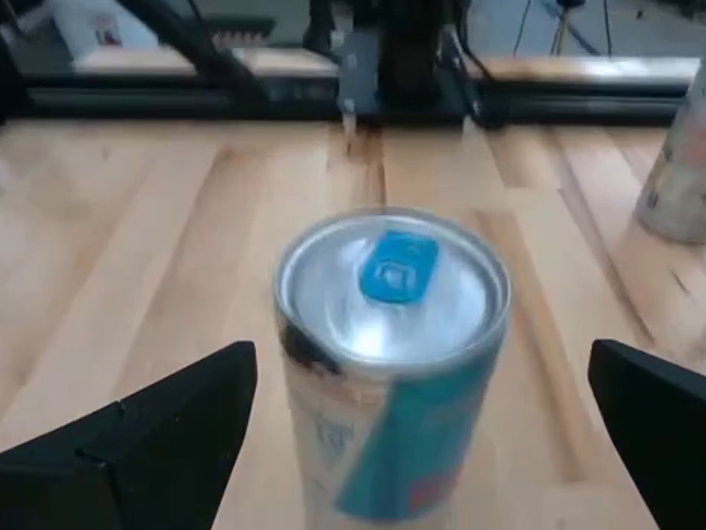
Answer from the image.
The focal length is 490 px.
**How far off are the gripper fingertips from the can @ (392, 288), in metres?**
Around 0.018 m, I'd say.

